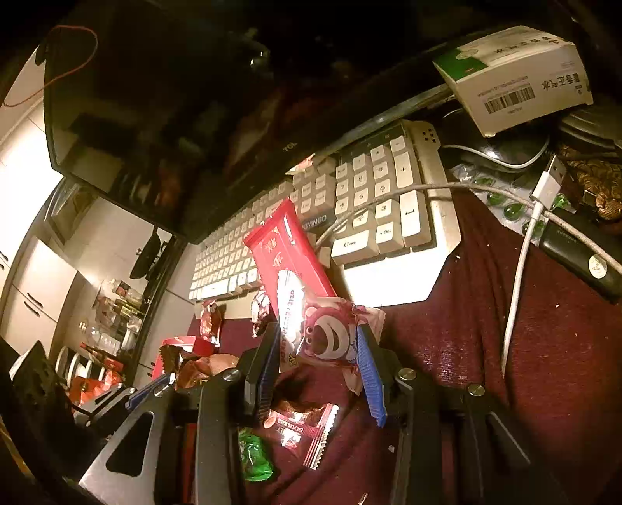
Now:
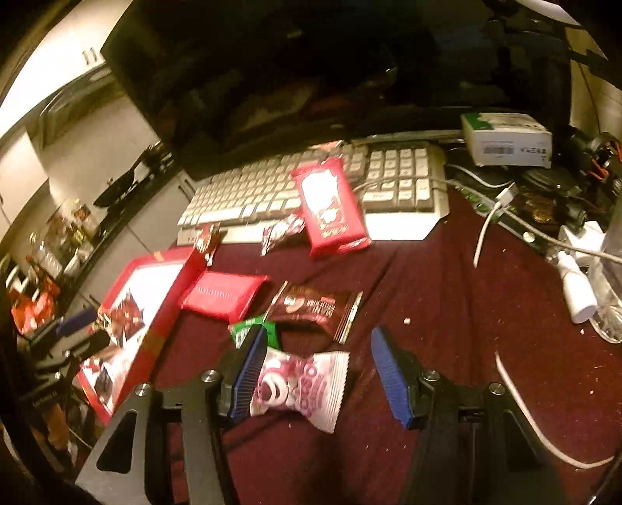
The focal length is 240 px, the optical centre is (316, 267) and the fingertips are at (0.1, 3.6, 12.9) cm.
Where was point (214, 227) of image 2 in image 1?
[211, 305]
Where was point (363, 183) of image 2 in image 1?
[331, 225]
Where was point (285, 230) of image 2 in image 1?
[258, 312]
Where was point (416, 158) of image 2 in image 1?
[393, 156]
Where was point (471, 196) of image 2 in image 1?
[491, 195]
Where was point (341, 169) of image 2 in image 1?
[294, 219]
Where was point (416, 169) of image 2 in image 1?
[397, 177]
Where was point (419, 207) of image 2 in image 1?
[411, 246]
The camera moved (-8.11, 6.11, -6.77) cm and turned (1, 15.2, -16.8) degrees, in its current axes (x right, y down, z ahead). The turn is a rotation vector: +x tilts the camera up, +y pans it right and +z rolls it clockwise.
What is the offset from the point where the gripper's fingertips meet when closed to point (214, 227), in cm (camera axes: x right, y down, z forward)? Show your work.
Match in image 1: (211, 305)
Lens distortion: small
With the camera's turn undone = (211, 305) rotated by (-1, -15.2, 16.8) degrees = (114, 268)
Shift in x = 114 - 214 = -100 px
Pixels from centre = 114 - 316 = -202 px
Depth = (focal length * move right - pixels from centre * move ahead) / shift = (240 * (-8.11) - (-202) * (-6.77)) / (-100) = (-1946.4 - 1367.54) / (-100) = -3313.94 / (-100) = 33.1 cm
Right of the camera: about -15.3 cm
Down from the camera: about -6.0 cm
Offset = (right, down, depth) - fingertips = (-15.3, -6.0, 33.1) - (0.1, 3.6, 12.9) = (-15.4, -9.6, 20.2) cm
Between the fingers? no
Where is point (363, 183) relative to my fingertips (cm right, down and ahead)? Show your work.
Match in image 1: (331, 225)
Lens distortion: small
With the camera's turn undone = (331, 225) rotated by (-1, -15.2, 16.8) degrees = (279, 226)
Shift in x = 279 - 363 = -84 px
Pixels from centre = 279 - 316 = -37 px
Depth = (focal length * move right - pixels from centre * move ahead) / shift = (240 * (-8.11) - (-37) * (-6.77)) / (-84) = (-1946.4 - 250.49) / (-84) = -2196.89 / (-84) = 26.2 cm
Right of the camera: about 5.4 cm
Down from the camera: about -9.8 cm
Offset = (right, down, depth) - fingertips = (5.4, -9.8, 26.2) - (0.1, 3.6, 12.9) = (5.3, -13.4, 13.3) cm
Between the fingers? no
